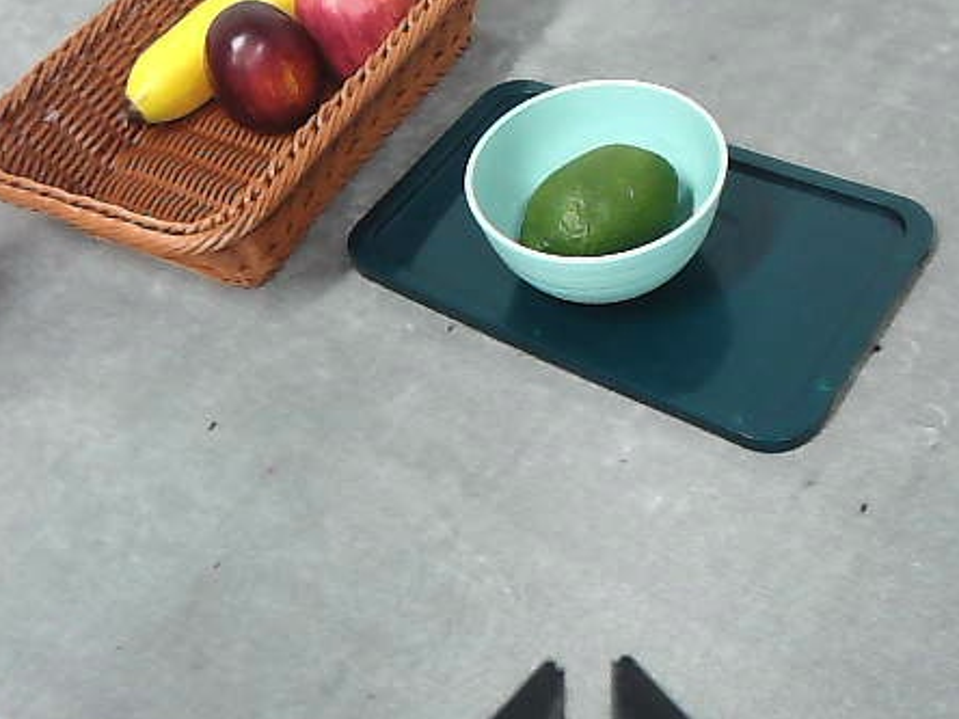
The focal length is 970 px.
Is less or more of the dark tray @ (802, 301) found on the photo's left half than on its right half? less
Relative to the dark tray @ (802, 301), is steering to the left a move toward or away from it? away from
